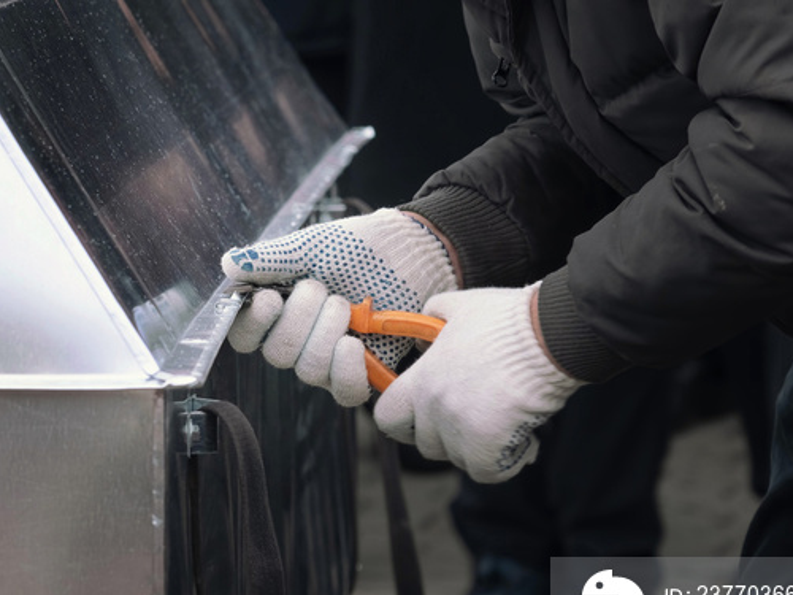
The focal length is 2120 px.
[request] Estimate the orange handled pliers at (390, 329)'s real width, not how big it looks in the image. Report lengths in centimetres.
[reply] 5cm
